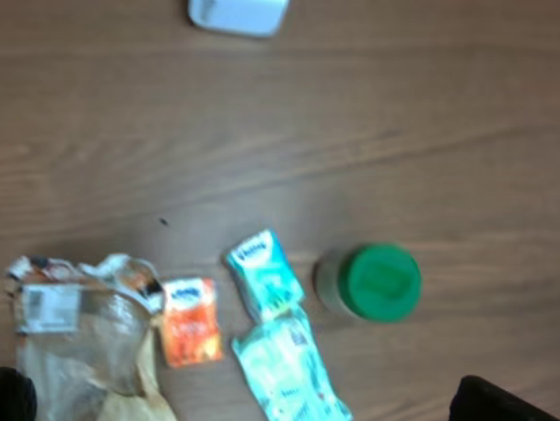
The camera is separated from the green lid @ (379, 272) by 364 millimeters.
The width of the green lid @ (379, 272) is 70 millimeters.
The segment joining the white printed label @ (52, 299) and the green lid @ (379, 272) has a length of 273 millimeters.
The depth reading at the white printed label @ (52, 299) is 366 millimeters.
